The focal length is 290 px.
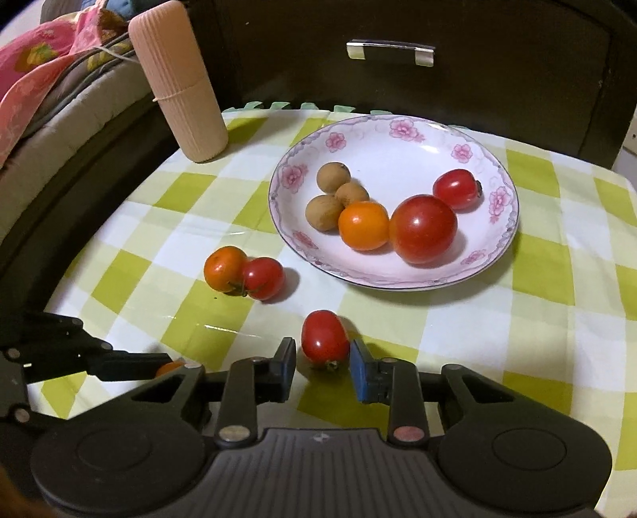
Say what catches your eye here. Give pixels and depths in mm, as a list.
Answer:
- ribbed pink cylinder (179,80): 209 mm
- white floral plate (398,148): 245 mm
- orange (224,268): 187 mm
- metal handle (390,52): 225 mm
- red tomato (325,343): 134 mm

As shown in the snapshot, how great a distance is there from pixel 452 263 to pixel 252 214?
0.163 m

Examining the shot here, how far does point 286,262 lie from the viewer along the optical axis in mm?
212

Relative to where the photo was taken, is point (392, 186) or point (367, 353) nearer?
point (367, 353)

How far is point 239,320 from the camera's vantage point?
0.192m

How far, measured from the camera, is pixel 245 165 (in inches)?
11.14

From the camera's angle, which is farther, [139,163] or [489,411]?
[139,163]

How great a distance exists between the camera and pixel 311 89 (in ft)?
1.038

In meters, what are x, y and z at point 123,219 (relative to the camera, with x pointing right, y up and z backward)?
(-0.216, 0.064, -0.270)

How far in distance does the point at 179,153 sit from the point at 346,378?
0.329 meters

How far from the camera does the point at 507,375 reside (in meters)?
0.144

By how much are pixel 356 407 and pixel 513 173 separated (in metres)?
0.244

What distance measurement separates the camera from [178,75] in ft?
0.673

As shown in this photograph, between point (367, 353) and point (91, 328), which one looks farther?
point (91, 328)

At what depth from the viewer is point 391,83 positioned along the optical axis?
0.269m

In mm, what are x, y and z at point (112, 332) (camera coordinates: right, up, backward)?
(-169, -45, -197)

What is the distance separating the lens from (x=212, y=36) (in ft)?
0.937

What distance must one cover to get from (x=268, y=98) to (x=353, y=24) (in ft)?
0.549
